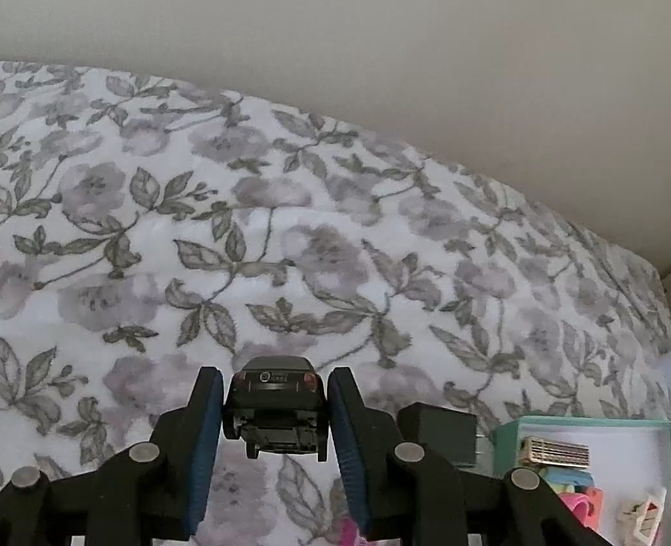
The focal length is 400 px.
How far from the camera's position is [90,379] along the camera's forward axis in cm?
21.0

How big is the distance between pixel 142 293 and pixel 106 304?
0.090ft

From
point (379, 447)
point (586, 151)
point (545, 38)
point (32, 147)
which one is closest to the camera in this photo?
point (379, 447)

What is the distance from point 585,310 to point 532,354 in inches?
4.78

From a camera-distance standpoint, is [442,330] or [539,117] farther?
[539,117]

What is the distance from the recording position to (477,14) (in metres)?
0.336

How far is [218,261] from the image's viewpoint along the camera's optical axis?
28.5 cm

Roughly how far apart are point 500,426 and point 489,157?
13.00 inches

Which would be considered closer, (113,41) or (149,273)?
(149,273)

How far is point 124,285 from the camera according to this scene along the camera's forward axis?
0.244 metres

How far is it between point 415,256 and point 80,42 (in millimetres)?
488

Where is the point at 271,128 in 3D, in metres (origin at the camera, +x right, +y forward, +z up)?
(-0.063, 0.386, 0.149)

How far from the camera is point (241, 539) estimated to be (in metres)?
0.188

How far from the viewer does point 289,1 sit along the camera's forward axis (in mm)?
348

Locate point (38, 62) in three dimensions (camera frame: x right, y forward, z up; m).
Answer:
(-0.409, 0.385, 0.311)

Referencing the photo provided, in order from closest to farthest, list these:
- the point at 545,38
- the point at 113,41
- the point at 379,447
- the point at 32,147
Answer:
the point at 379,447
the point at 32,147
the point at 545,38
the point at 113,41

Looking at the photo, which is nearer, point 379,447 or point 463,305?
point 379,447

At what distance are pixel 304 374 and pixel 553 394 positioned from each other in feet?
0.960

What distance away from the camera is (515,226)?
16.34 inches

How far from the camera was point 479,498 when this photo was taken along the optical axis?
0.073 m

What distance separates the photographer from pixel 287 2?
1.142ft

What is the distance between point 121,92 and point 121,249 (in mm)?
229

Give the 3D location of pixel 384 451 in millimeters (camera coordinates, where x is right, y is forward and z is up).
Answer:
(12, 85, -41)
